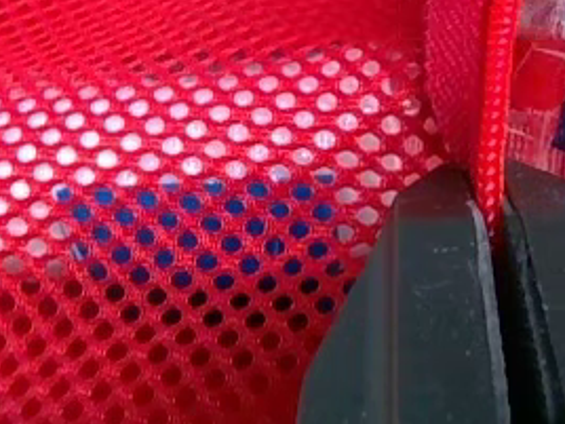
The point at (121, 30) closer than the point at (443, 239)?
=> no
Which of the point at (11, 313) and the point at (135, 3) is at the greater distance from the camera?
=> the point at (135, 3)
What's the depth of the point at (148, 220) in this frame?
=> 11.2 cm
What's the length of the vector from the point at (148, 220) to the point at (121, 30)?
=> 3.5 cm
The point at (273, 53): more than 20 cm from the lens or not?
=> no
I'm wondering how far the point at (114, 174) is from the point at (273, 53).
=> 2.7 cm
